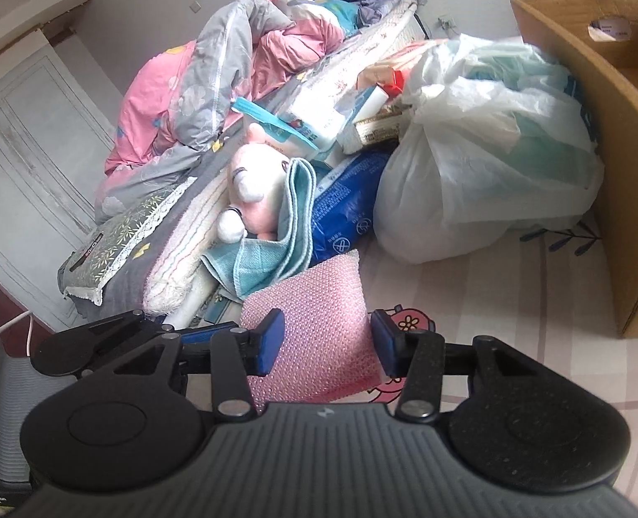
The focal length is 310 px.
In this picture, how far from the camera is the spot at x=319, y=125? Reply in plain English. Along the camera's viewing axis, the spot at x=319, y=125 is 334 mm out.
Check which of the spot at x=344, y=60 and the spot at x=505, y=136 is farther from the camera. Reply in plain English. Comparing the spot at x=505, y=136 and the spot at x=344, y=60, the more distant object is the spot at x=344, y=60.
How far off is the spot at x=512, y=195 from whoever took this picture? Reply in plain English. In camera coordinates, the spot at x=512, y=195 has a depth of 162 mm.
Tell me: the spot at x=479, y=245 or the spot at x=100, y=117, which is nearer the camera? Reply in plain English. Comparing the spot at x=479, y=245 and the spot at x=100, y=117, the smaller distance from the camera belongs to the spot at x=479, y=245.
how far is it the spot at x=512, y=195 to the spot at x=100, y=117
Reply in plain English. distance from the spot at x=512, y=195 to the spot at x=100, y=117 is roughly 3110 mm
